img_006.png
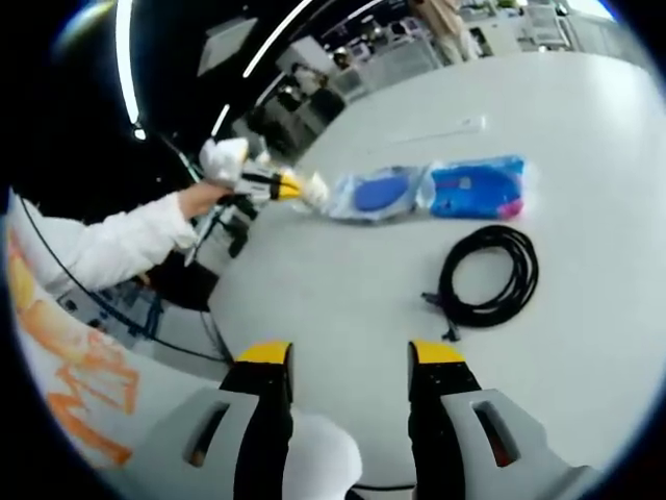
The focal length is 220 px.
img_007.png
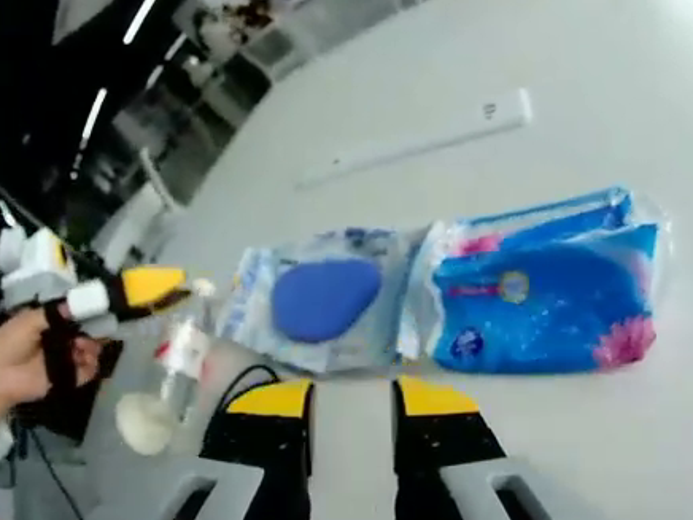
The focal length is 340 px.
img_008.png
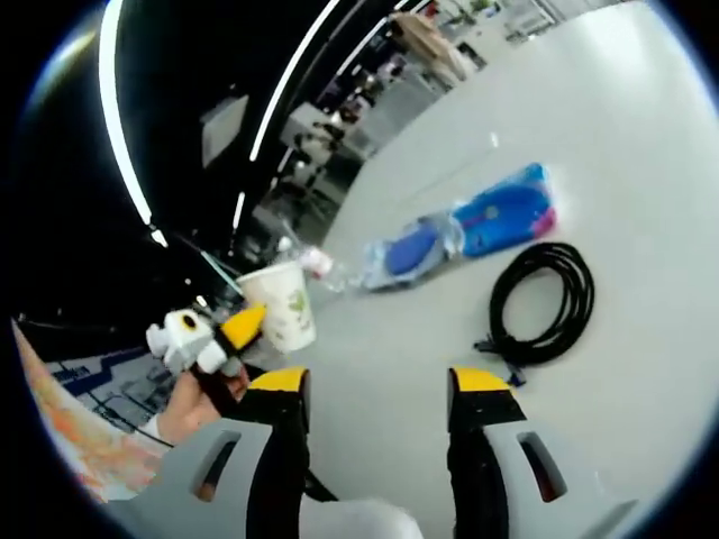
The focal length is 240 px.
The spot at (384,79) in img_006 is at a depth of 888 mm.
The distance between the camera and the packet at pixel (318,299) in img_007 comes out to 271 mm.
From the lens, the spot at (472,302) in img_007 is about 187 mm away.
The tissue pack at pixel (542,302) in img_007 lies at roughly 161 mm from the camera.
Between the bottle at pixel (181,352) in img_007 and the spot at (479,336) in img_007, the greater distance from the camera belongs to the bottle at pixel (181,352) in img_007.
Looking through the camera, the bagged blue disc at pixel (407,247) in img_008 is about 386 mm away.
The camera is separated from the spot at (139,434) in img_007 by 278 mm.
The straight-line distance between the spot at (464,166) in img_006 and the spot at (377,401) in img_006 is 296 mm.
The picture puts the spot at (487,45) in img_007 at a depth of 355 mm.
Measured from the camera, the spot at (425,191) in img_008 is 466 mm away.
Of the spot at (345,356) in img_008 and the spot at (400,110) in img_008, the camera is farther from the spot at (400,110) in img_008.
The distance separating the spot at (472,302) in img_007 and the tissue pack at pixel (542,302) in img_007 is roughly 42 mm.
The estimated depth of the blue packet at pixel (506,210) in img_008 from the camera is 242 mm.
